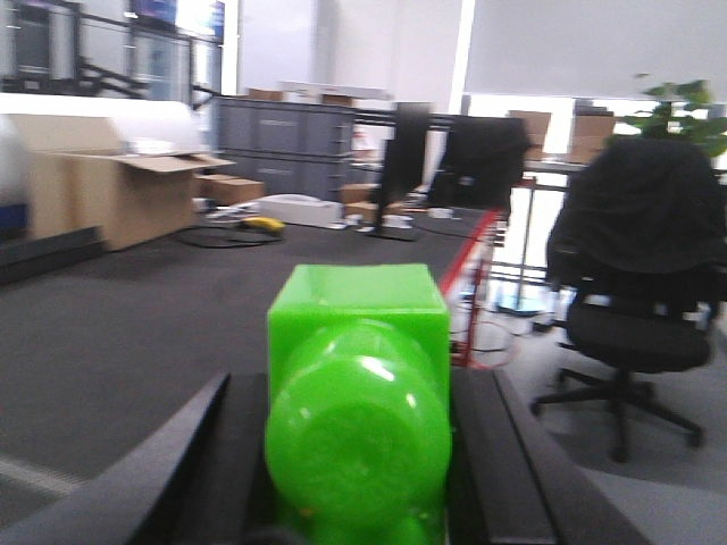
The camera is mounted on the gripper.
the green block at 354,329 or the conveyor at 126,319 nearer to camera
(a) the green block
(b) the conveyor
Answer:
(a)
Is point 501,517 farther from the camera than point 398,124?
(a) Yes
(b) No
Answer:
(b)
Which is further into the scene, point 616,444 or point 51,260?
(a) point 616,444
(b) point 51,260
Answer:
(a)
What's the 3D distance the conveyor at 126,319 to the green block at 354,329?
(a) 0.49 meters
(b) 2.32 meters
(c) 1.07 meters
(d) 5.06 meters
Answer:
(c)
Let me know the depth of point 527,342.
(a) 2.94 meters
(b) 5.98 meters
Answer:
(a)
If you measured straight from point 501,517 to point 616,444 with a ruler, what would you get?
(a) 3.54 meters
(b) 2.24 meters
Answer:
(b)
